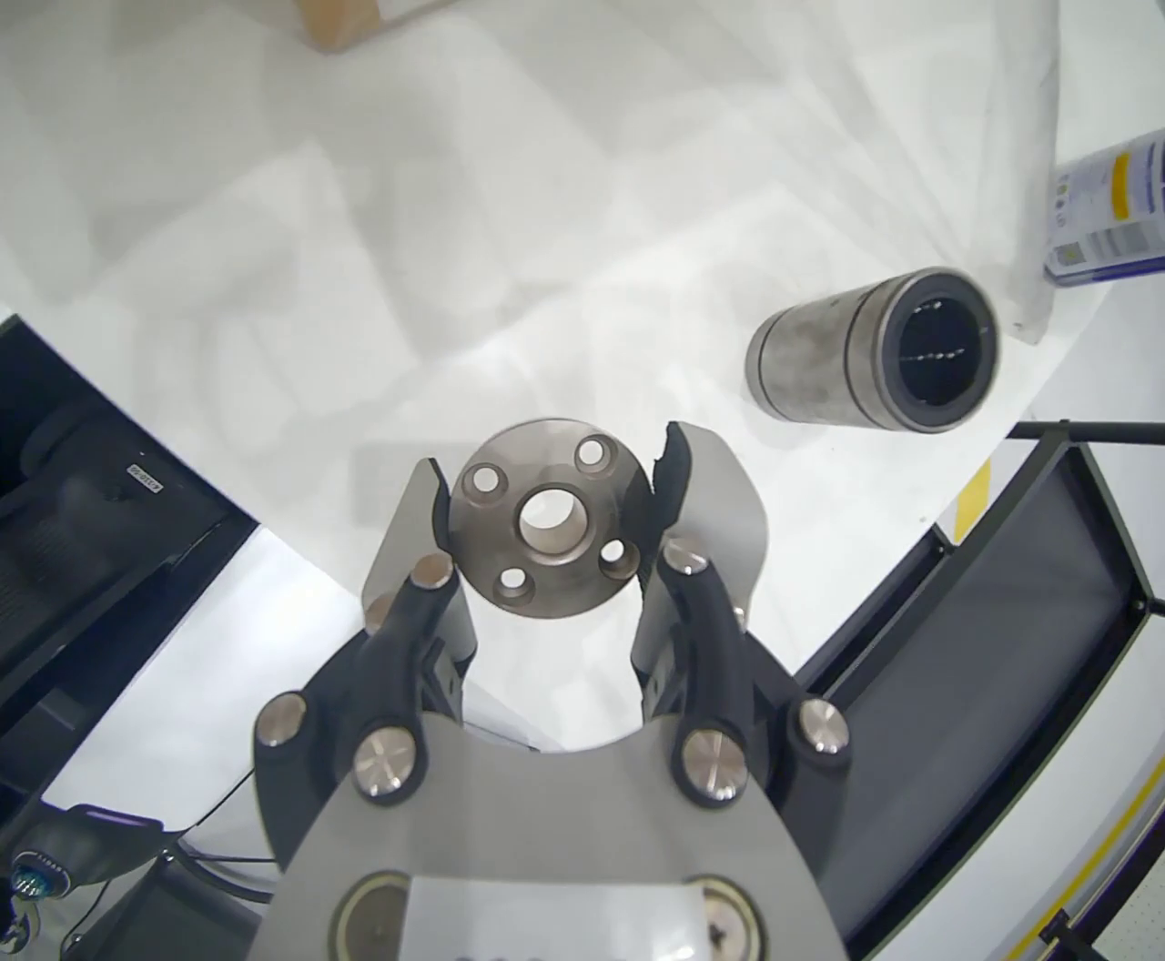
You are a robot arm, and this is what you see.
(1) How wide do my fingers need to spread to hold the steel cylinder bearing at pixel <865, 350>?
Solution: Approx. 4.8 cm.
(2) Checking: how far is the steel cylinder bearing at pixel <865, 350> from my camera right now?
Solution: Approx. 13.2 cm.
